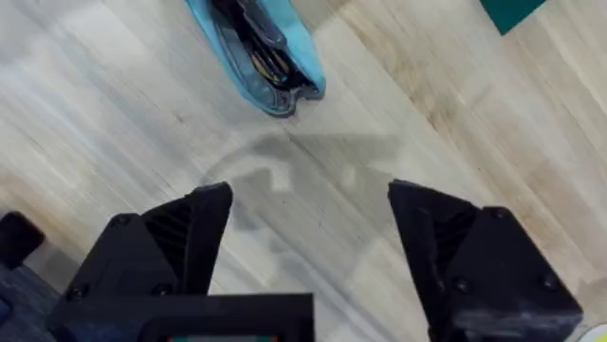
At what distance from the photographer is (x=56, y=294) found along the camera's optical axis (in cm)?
39.5

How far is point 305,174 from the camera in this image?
41.1cm

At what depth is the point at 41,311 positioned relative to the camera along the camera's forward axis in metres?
0.394

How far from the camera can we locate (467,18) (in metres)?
0.410

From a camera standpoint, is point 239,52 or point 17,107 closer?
point 239,52

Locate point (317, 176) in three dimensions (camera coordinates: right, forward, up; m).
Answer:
(0.011, 0.413, -0.012)

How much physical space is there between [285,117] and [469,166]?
0.237m

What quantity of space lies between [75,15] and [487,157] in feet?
1.626

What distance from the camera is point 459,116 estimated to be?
0.424 meters

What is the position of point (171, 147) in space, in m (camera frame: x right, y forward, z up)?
(-0.153, 0.390, 0.021)

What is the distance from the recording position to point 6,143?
370 millimetres

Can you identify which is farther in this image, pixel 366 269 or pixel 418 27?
pixel 366 269

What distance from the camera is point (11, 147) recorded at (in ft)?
1.217

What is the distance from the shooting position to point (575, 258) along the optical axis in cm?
46.7

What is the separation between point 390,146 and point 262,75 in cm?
17.4

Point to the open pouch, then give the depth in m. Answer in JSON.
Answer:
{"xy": [270, 57], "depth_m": 0.352}

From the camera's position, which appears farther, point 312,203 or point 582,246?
point 582,246

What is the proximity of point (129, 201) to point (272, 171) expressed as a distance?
165 millimetres
